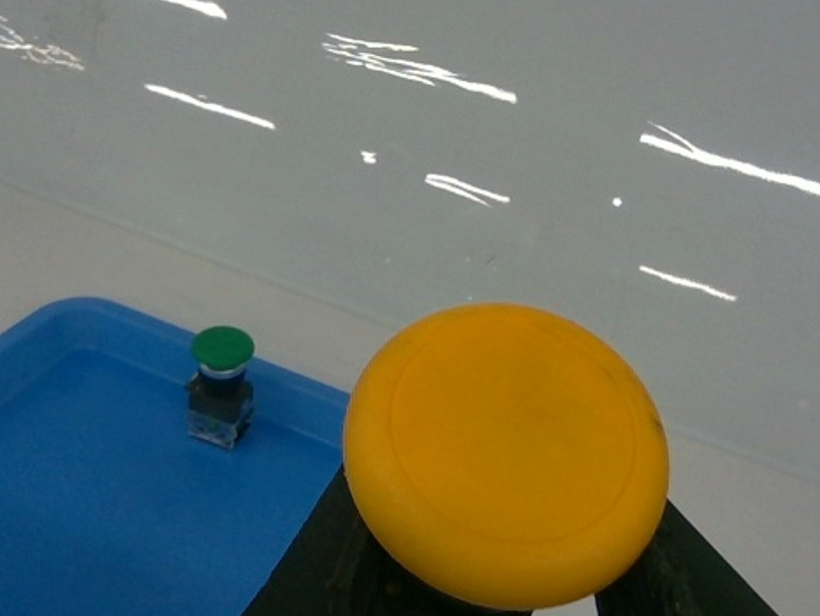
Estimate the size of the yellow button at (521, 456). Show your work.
Actual size ≈ 3.5 cm
Endpoints: (345, 456), (666, 456)
Size in pixels = 666 - 345 = 321 px
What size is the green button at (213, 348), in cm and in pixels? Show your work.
Actual size ≈ 3.5 cm
Endpoints: (192, 348), (252, 348)
Size in pixels = 252 - 192 = 60 px
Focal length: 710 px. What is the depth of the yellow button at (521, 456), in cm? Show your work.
Depth = focal length * actual size / size in pixels = 710 * 3.5 / 321 = 7.7 cm
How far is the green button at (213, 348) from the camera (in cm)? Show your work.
Depth = focal length * actual size / size in pixels = 710 * 3.5 / 60 = 41.4 cm
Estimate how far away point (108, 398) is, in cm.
47.6
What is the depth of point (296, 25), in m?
0.604
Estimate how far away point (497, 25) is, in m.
0.565
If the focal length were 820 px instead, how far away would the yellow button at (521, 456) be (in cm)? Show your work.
Depth = focal length * actual size / size in pixels = 820 * 3.5 / 321 = 8.9 cm
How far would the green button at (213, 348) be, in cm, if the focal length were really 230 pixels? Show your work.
Depth = focal length * actual size / size in pixels = 230 * 3.5 / 60 = 13.4 cm
